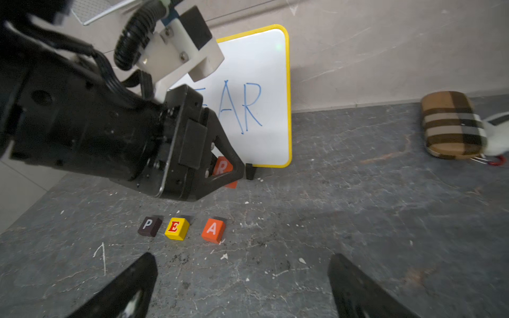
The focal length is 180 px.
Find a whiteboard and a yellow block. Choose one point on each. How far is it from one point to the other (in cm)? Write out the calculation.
Whiteboard: at (244, 91), depth ≈ 30.5 cm
Yellow block: at (177, 228), depth ≈ 30.0 cm
Offset across the image ≈ 24.5 cm
Depth offset = 30.5 - 30.0 = 0.5 cm
Straight-line distance = sqrt(offset across the image^2 + depth offset^2) = sqrt(24.5^2 + 0.5^2) = 24.5 cm
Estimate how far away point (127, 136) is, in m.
0.104
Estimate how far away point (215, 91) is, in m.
0.323
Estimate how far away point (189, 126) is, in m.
0.110
